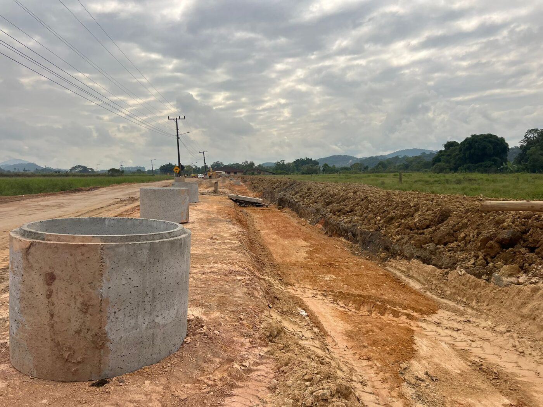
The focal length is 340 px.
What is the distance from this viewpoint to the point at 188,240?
384 cm

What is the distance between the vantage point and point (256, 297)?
583 cm

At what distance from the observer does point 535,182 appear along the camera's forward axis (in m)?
16.6

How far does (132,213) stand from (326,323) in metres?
11.3

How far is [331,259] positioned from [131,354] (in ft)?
25.3

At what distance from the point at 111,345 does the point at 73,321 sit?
405 millimetres

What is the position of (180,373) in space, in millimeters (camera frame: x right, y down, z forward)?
(-882, 1652, 3330)

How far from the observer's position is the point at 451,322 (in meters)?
6.25

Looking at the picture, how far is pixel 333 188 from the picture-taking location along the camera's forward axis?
20.1 meters

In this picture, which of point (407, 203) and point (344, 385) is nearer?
point (344, 385)

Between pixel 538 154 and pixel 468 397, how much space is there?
151 ft

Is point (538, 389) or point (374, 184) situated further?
point (374, 184)

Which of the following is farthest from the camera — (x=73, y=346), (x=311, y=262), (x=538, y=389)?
(x=311, y=262)

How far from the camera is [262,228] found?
15383mm

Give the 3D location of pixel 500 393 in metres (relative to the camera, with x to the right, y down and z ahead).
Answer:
(2.82, 2.34, 4.23)

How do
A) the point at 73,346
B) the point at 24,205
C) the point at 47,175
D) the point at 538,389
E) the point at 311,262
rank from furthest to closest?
1. the point at 47,175
2. the point at 24,205
3. the point at 311,262
4. the point at 538,389
5. the point at 73,346

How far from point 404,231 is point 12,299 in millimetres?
9480

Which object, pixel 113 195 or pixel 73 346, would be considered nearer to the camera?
pixel 73 346

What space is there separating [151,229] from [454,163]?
57.8m

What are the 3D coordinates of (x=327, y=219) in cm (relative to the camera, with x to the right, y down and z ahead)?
(246, 69, 1509)

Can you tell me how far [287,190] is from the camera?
90.5 feet

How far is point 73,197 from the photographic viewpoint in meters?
26.8

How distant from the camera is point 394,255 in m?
9.93
